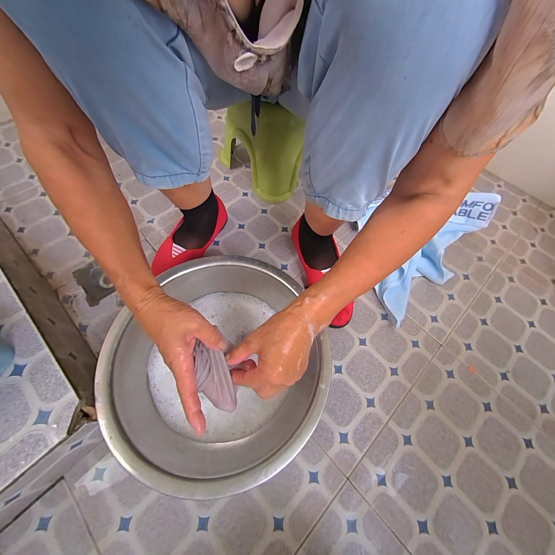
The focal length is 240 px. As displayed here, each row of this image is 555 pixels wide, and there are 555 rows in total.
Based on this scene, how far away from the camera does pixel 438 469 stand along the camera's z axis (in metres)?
0.379

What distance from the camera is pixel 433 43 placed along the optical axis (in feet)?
0.421

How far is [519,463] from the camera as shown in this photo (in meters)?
0.387

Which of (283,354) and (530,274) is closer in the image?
(283,354)

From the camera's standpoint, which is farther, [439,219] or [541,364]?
[541,364]

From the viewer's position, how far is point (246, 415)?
1.272 ft

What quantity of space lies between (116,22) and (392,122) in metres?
0.188

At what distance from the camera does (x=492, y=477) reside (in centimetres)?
37.8

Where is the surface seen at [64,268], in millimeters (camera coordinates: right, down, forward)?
(-442, -18, 501)

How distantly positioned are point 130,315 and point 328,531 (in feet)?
1.399

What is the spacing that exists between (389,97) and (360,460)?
0.467 metres

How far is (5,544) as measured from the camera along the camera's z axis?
310 millimetres

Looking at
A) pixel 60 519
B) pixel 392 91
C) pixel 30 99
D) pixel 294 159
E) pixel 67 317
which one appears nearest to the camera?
pixel 392 91

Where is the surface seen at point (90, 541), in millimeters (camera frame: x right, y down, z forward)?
(-248, 350, 320)

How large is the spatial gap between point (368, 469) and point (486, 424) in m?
0.224

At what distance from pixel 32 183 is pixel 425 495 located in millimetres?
1021

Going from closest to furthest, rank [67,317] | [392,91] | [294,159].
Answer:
[392,91], [67,317], [294,159]

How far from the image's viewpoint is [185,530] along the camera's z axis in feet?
1.085

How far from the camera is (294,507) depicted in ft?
1.148

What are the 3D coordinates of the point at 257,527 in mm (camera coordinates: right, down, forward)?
(-28, 349, 337)

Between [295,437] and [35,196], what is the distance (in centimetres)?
76.3

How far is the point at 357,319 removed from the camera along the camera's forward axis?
495 mm
